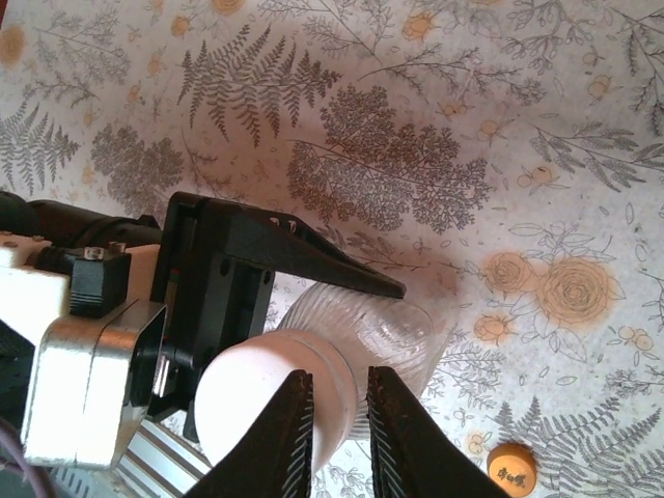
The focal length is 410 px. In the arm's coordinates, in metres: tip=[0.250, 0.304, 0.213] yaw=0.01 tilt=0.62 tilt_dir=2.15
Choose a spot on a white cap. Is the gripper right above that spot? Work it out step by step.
White cap: pixel (243, 378)
Going straight down, the gripper lands at: (400, 342)
Gap right in the picture ~ -0.028 m
Gap up in the picture ~ -0.001 m
Picture right, in the arm's axes = (cos(yaw), sin(yaw)) = (cos(0.01), sin(0.01)) = (1.000, 0.010)
Picture up, in the arm's axes = (-sin(yaw), cos(yaw)) = (-0.010, 1.000)
Move = gap right * picture right + gap up * picture up = -0.028 * (1.000, 0.010) + (-0.001) * (-0.010, 1.000) = (-0.028, -0.001) m
Goal = tip + move = (0.250, 0.304) + (-0.028, -0.001) = (0.222, 0.303) m
Distance to move = sqrt((-0.028)**2 + (-0.001)**2) = 0.028 m
Lined up (within 0.02 m)? 0.028 >= 0.02, so no
